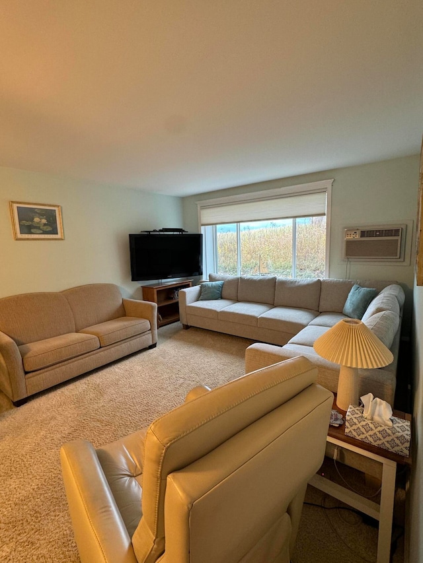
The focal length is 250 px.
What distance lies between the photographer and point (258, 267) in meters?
4.52

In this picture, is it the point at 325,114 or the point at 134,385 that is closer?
the point at 325,114

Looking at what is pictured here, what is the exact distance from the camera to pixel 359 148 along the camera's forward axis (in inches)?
106

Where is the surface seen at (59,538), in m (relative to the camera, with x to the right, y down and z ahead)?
(-0.77, 1.31, 1.28)

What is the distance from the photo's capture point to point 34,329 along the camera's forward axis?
2.88 meters

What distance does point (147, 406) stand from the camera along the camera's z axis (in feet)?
7.47

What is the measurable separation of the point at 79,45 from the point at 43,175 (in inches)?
97.9

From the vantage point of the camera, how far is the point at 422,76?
1.51 meters

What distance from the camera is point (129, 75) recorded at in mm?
1440

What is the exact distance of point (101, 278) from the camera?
12.8ft

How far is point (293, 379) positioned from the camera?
0.86 m

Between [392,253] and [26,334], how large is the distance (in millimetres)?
4456

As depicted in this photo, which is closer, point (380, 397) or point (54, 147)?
point (380, 397)

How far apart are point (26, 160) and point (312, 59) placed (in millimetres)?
2884

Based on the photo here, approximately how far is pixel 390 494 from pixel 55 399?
8.66 feet

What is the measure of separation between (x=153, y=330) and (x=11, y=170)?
2552mm

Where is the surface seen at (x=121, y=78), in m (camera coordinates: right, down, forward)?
(-0.52, -1.18, 1.46)

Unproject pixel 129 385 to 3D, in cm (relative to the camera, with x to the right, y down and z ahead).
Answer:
(-85, 108, 262)

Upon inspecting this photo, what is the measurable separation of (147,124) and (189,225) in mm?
3236

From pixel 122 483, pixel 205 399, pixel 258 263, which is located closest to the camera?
pixel 205 399

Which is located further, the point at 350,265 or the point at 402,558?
the point at 350,265

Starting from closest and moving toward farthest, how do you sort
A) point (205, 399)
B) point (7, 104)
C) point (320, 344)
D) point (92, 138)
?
point (205, 399) < point (320, 344) < point (7, 104) < point (92, 138)

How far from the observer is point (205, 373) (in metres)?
2.80
